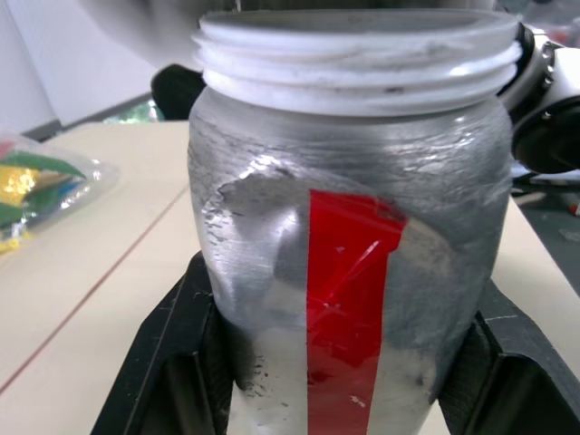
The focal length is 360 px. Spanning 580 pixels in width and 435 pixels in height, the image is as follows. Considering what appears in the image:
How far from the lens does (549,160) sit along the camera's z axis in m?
0.235

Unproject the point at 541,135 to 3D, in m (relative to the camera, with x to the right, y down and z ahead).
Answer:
(0.159, -0.052, 0.223)

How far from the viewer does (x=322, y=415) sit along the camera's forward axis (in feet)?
0.220

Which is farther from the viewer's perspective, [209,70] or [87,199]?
[87,199]

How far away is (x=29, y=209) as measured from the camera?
0.335 meters

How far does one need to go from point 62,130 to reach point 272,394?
872mm

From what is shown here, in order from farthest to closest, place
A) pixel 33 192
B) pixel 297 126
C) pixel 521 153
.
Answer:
pixel 33 192 > pixel 521 153 > pixel 297 126

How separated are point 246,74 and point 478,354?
2.32 inches

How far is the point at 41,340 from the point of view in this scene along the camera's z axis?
0.796 ft

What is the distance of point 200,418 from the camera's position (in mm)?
63

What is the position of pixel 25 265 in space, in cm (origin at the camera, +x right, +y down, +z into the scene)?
(-23.5, 4.2, 31.5)

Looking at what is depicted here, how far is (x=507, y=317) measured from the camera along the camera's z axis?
2.48 inches

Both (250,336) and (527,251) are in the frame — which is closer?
(250,336)

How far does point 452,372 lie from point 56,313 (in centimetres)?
28.5

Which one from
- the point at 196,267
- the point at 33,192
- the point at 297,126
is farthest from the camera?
the point at 33,192

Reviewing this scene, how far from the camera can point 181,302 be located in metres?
0.066

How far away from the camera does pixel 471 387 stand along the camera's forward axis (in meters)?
0.062

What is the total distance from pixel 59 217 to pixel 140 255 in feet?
0.375

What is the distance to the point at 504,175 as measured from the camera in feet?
0.189

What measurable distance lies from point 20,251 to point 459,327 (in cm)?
39.5

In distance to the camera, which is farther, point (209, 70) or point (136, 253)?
point (136, 253)

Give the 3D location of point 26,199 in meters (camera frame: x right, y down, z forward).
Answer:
(-0.251, -0.018, 0.339)
